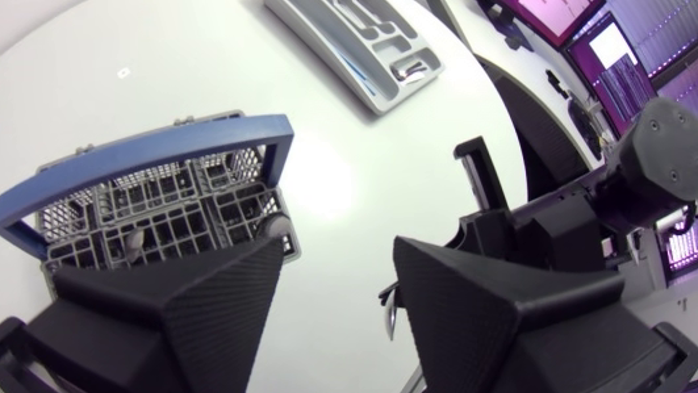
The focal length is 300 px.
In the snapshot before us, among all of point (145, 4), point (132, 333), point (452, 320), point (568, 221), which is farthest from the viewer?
point (145, 4)

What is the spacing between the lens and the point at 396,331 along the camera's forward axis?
381mm

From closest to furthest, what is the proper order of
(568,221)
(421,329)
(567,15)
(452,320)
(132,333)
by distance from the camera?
(132,333) < (452,320) < (421,329) < (568,221) < (567,15)

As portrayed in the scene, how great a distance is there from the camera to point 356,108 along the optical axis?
0.49 m

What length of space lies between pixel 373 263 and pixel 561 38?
1.54 meters

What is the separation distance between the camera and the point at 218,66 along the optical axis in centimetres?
40.0

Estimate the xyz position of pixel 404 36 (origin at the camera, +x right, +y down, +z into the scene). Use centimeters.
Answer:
(12.3, -34.4, 57.0)

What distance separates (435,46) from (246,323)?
79.8cm

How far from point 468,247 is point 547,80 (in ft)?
4.64

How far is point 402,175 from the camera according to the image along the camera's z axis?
0.48m

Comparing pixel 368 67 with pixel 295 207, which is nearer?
pixel 295 207

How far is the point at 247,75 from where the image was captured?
41.8 centimetres

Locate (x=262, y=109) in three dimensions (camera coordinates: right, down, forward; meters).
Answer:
(-0.127, -0.126, 0.409)

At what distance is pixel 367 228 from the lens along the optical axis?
1.372 ft

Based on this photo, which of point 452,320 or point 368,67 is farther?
point 368,67

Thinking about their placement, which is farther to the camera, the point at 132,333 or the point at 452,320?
the point at 452,320

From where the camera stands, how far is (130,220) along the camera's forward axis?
0.18 m

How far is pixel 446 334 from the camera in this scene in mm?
73

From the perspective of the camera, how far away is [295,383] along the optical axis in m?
0.30

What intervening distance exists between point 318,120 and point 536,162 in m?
2.38

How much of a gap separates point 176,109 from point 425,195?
1.334 feet

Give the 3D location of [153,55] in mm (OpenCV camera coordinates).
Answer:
(-307, -214, 354)

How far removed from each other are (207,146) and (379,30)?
51.6cm
